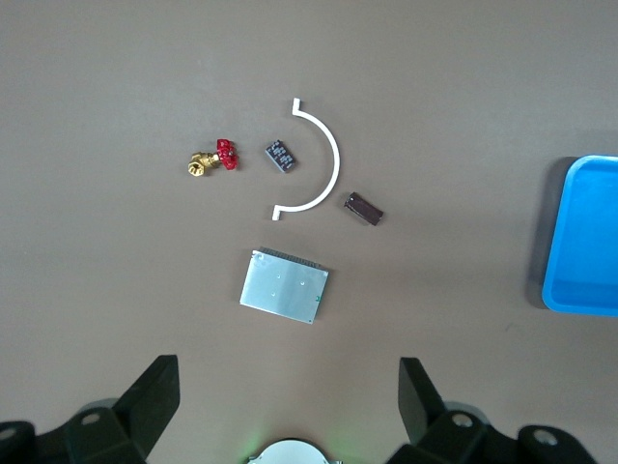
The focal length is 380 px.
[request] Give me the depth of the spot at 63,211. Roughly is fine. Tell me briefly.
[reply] I'd say 65 centimeters.
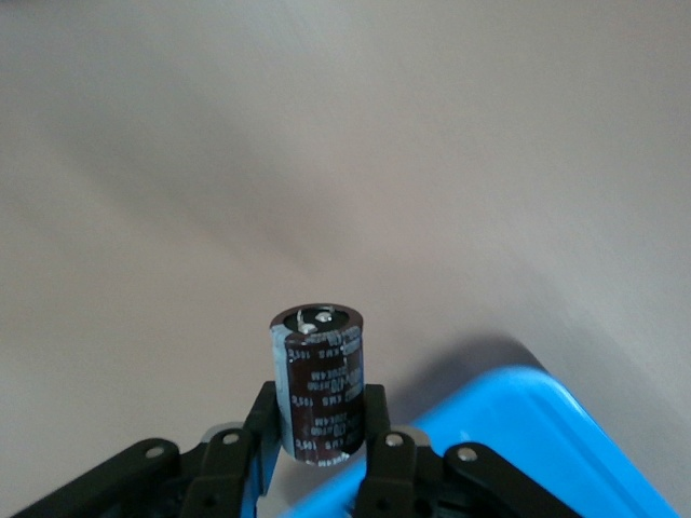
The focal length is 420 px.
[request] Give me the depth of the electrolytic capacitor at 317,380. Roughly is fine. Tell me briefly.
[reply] I'd say 13 centimeters.
